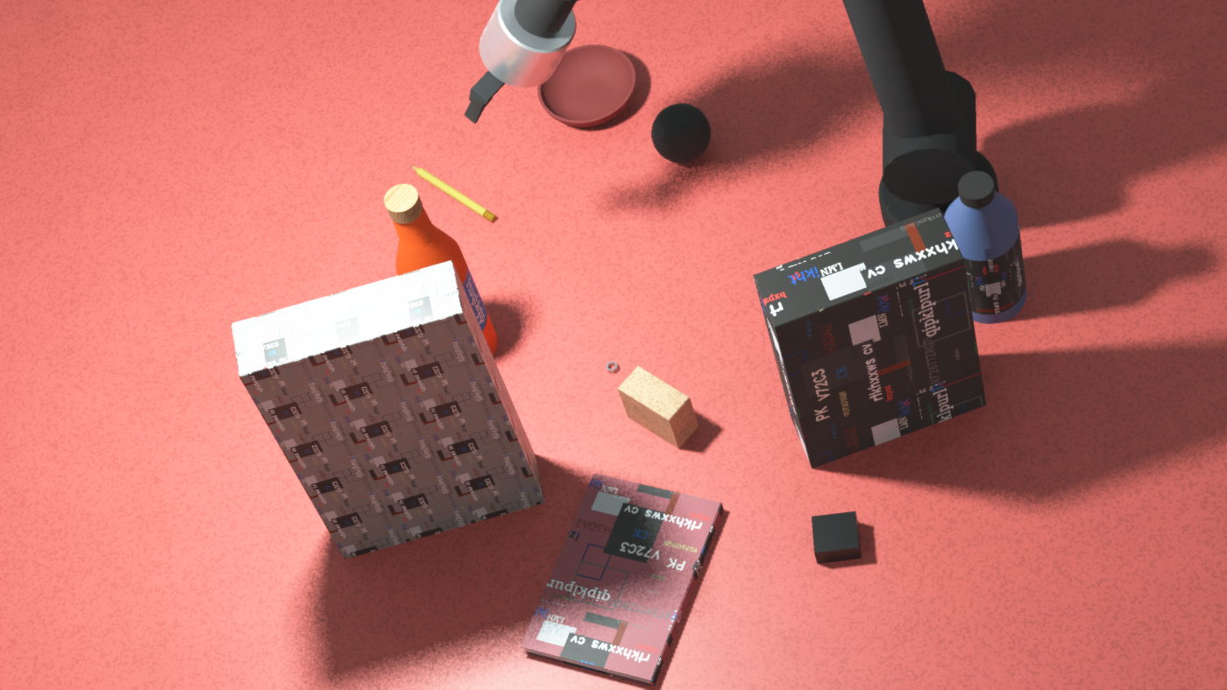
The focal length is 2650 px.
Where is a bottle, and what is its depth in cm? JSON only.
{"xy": [989, 248], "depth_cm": 225.9}
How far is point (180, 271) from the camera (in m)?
2.57
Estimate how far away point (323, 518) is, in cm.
229.0
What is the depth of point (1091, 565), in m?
2.20
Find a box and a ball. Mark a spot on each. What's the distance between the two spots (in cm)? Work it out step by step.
Box: pixel (874, 337), depth ≈ 217.6 cm
Ball: pixel (681, 133), depth ≈ 247.7 cm
Offset in the image plane ≈ 24.4 cm
Depth offset = 247.7 − 217.6 = 30.1 cm
Straight-line distance = √(offset in the image plane² + depth offset²) = √(24.4² + 30.1²) = 38.7 cm
